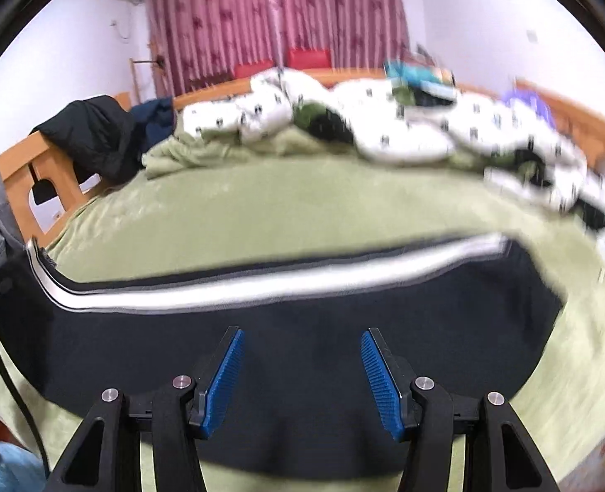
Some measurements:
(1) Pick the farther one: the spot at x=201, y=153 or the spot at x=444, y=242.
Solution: spot at x=201, y=153
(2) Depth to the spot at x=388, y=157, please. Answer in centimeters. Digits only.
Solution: 62.7
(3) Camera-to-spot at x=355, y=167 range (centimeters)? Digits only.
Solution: 65.5
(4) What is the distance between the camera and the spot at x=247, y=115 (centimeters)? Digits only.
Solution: 68.6
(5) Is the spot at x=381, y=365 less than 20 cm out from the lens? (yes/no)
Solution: Yes
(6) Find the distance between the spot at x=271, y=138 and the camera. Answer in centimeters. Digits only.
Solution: 73.0
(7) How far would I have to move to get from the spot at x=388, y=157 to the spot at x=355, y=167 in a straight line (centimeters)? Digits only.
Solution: 9.2
